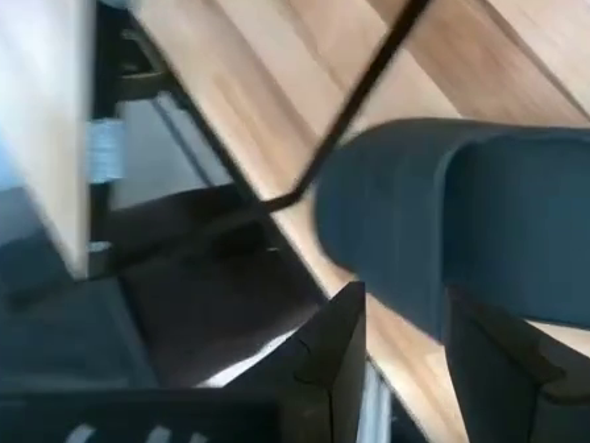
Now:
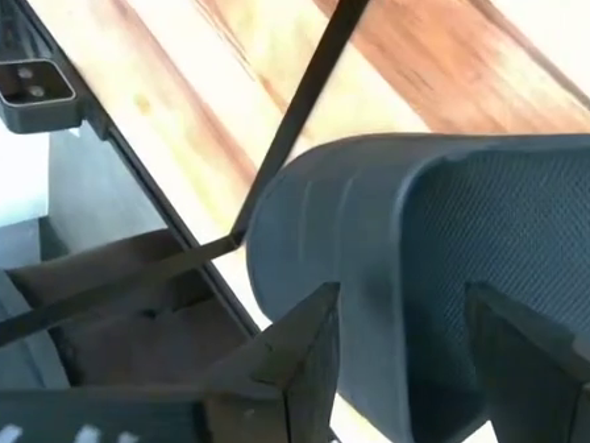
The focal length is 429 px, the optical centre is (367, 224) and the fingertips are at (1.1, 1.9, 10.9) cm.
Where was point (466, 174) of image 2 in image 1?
[490, 155]
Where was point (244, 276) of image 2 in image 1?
[304, 226]
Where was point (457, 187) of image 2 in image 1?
[483, 165]
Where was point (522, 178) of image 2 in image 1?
[532, 160]
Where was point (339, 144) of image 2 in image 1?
[391, 127]
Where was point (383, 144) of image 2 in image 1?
[427, 129]
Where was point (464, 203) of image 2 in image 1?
[489, 178]
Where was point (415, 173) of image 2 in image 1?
[451, 154]
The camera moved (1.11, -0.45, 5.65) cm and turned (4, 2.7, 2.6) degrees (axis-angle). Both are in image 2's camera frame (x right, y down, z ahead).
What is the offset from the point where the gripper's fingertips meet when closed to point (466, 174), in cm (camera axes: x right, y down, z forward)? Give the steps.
Same point in image 1: (490, 155)
Lens distortion: small
Corrected for the turn = (490, 155) rotated by (-4, -2.7, -2.6) degrees = (465, 181)
Parallax in y = 181 - 174 = 7 px, too small to triangulate
Depth by eye ≈ 13.9 cm
Right of the camera = (x - centre x) * depth / focal length = (466 - 367) * 13.9 / 429 = 3.2 cm
Down from the camera = (y - centre y) * depth / focal length = (174 - 224) * 13.9 / 429 = -1.6 cm
From the fingertips = (right, down, depth) - fingertips = (3.2, -1.6, 13.9) - (1.1, 1.9, 10.9) = (2.1, -3.5, 3.0) cm
Between the fingers? no
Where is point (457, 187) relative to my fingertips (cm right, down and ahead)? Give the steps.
Same point in image 1: (483, 165)
Lens distortion: small
Corrected for the turn = (483, 165) rotated by (-4, -2.7, -2.6) degrees = (459, 191)
Parallax in y = 191 - 187 = 4 px, too small to triangulate
Depth by eye ≈ 14.2 cm
Right of the camera = (x - centre x) * depth / focal length = (457 - 367) * 14.2 / 429 = 3.0 cm
Down from the camera = (y - centre y) * depth / focal length = (187 - 224) * 14.2 / 429 = -1.2 cm
From the fingertips = (right, down, depth) - fingertips = (3.0, -1.2, 14.2) - (1.1, 1.9, 10.9) = (1.9, -3.1, 3.3) cm
Between the fingers? no
